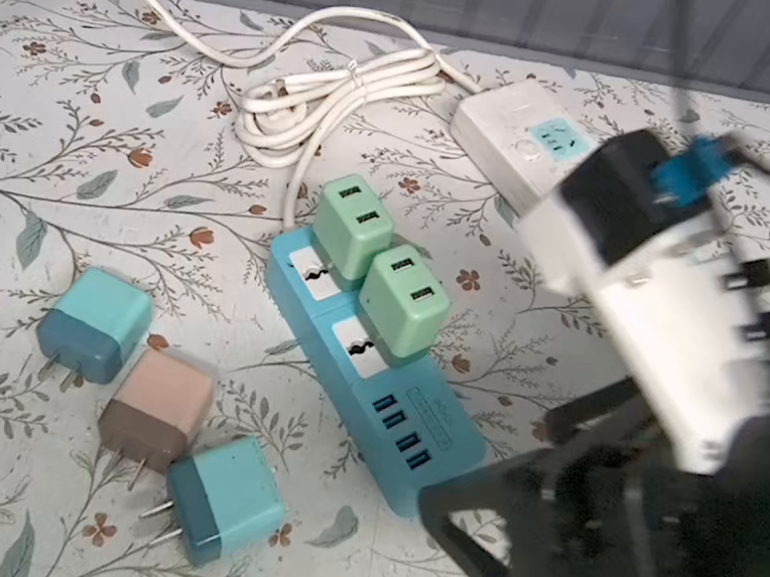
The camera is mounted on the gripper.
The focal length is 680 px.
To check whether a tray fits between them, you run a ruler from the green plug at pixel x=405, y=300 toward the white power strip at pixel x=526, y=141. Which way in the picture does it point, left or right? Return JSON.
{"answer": "right"}
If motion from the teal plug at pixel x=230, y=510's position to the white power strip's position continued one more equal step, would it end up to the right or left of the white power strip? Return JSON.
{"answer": "right"}
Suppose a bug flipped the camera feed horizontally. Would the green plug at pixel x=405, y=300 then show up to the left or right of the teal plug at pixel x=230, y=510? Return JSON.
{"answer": "left"}
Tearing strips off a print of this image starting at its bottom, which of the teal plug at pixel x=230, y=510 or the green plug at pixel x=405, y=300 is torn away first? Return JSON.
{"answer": "the teal plug"}
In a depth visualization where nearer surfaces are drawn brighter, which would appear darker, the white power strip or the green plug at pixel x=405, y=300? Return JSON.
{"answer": "the white power strip"}
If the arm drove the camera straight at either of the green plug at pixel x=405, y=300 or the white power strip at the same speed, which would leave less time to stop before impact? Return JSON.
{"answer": "the green plug"}
